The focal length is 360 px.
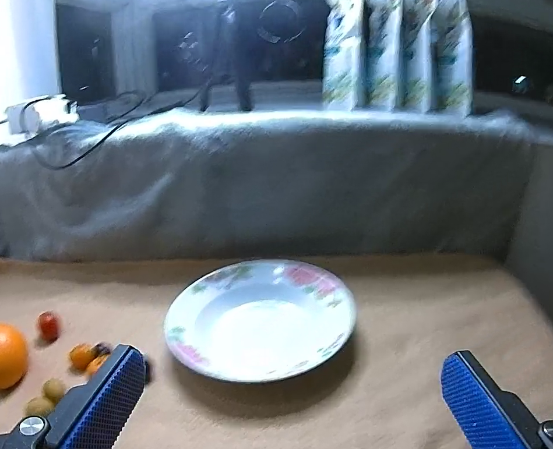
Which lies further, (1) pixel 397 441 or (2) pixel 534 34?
(2) pixel 534 34

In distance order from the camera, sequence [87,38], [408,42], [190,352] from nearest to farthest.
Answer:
[190,352], [408,42], [87,38]

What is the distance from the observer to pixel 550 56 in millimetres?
932

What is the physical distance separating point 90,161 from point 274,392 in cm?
35.0

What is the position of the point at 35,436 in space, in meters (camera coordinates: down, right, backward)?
(0.046, -0.055, -0.056)

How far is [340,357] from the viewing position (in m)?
0.308

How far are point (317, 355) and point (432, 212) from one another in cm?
23.6

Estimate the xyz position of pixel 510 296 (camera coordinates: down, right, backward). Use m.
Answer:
(0.081, 0.276, -0.353)

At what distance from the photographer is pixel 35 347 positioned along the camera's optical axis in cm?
32.7

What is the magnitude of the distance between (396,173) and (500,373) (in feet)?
0.805

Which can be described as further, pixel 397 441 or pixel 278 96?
pixel 278 96

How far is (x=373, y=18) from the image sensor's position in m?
0.508

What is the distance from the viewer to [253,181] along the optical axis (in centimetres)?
40.7

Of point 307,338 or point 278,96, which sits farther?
point 278,96

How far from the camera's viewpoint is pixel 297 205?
1.374 ft

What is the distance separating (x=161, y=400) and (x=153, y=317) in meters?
0.123

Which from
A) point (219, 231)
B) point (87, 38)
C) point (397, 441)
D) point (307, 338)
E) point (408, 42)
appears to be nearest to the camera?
point (397, 441)

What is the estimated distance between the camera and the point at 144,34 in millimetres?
1024

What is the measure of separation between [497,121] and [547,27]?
3.375 feet

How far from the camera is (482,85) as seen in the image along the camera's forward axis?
1031 mm

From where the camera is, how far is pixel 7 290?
42.4cm

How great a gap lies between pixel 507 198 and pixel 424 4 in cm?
33.6

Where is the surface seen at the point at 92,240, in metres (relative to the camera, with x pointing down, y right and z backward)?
(0.017, -0.243, -0.432)
